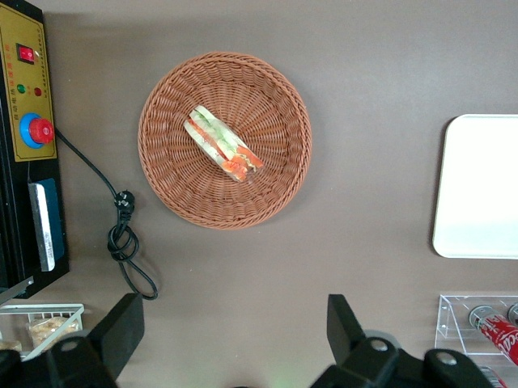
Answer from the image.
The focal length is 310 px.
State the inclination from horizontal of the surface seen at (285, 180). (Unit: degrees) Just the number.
56
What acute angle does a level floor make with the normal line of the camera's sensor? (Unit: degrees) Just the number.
80
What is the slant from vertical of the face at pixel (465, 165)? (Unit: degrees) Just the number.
89
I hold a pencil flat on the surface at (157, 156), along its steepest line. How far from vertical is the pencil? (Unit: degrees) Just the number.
35
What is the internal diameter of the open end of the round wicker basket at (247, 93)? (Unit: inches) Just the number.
10.8
